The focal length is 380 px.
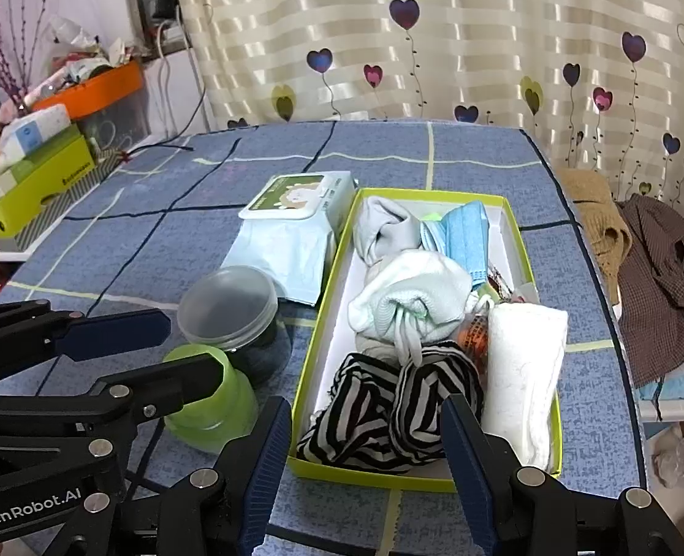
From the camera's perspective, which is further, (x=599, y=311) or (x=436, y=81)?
(x=436, y=81)

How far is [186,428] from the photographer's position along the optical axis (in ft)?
0.62

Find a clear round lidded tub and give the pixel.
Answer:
(235,312)

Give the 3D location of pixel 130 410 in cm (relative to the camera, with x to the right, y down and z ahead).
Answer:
(-7.0, 4.1, 10.4)

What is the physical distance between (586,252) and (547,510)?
330 millimetres

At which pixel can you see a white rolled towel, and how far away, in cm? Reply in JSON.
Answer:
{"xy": [523, 374], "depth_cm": 18.0}

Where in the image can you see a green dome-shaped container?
(218,404)

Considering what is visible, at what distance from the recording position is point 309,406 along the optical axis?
0.750 ft

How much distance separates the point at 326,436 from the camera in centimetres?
18.7

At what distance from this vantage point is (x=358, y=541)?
0.17 m

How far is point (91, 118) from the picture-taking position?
0.68m

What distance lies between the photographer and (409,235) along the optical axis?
0.27m

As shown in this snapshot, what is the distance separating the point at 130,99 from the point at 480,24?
0.81 meters

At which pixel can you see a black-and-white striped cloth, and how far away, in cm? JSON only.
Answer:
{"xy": [382, 411], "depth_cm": 20.2}

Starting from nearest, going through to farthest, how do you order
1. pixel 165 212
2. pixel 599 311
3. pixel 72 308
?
pixel 599 311, pixel 72 308, pixel 165 212

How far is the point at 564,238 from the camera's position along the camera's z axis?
0.33 meters

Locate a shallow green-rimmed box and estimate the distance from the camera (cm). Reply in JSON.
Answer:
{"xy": [325, 315], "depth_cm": 26.9}

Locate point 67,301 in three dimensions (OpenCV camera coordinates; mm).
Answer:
(-331, 21, 364)

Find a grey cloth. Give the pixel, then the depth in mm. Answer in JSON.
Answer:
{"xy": [382, 224], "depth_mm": 289}

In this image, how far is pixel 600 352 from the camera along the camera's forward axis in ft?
0.76

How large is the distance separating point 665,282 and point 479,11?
60.7 centimetres

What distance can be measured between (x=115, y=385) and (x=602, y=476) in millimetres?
263

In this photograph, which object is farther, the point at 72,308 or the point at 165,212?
the point at 165,212
